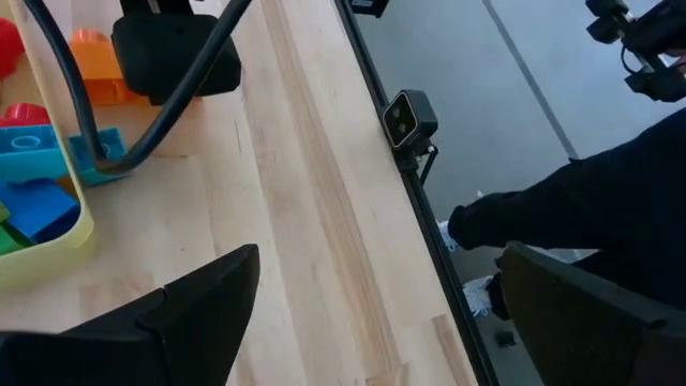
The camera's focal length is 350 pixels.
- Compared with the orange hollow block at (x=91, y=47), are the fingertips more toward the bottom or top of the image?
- Bottom.
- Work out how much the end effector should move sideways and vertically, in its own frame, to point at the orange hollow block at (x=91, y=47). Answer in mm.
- Left: 211 mm; up: 73 mm.
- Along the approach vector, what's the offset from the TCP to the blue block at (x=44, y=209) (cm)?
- 9.9 cm.
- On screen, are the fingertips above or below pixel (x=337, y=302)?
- Above.
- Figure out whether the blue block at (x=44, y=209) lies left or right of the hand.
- Left.
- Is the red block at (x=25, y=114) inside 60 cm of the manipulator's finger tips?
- Yes.
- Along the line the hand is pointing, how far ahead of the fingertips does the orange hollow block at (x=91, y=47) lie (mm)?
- 196 mm.
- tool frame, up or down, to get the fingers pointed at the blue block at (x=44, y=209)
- Down.
